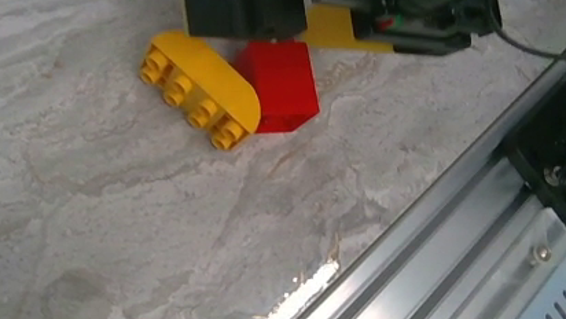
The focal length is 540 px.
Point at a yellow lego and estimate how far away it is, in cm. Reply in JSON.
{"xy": [197, 80], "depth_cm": 24.8}
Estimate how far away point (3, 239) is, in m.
0.233
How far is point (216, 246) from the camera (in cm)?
26.4
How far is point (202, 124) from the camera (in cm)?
26.4
